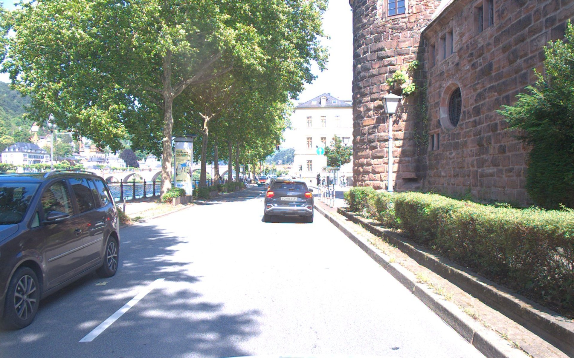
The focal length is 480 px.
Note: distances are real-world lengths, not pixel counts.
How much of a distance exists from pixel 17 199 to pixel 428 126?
21.8 meters

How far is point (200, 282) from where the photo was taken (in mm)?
7195

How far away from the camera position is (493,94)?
1784cm

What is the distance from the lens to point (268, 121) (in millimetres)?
51043

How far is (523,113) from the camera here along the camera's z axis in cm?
1266

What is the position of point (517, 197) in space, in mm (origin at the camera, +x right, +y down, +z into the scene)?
(7595, 693, 16200)

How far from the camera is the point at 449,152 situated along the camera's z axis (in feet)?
74.2

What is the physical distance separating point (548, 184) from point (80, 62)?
2061cm

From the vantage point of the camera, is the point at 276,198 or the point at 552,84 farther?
the point at 276,198

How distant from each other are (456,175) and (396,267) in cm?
1493

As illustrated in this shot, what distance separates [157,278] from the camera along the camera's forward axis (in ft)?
24.4

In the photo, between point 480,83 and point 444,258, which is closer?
point 444,258

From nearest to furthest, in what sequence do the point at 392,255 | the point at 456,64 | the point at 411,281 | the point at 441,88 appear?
1. the point at 411,281
2. the point at 392,255
3. the point at 456,64
4. the point at 441,88

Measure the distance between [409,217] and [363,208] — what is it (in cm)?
740

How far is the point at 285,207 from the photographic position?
16.5 m

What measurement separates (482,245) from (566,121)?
250 inches

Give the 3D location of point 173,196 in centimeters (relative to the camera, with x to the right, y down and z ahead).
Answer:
(-644, 106, 2625)

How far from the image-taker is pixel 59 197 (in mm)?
6109

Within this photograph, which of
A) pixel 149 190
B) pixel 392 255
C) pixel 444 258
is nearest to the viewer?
pixel 444 258

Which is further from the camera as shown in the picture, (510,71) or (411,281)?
(510,71)

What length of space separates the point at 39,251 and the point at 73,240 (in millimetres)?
935

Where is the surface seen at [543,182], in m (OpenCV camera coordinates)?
(6.01, 0.15, 11.50)

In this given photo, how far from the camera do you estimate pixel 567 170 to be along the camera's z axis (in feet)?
34.6
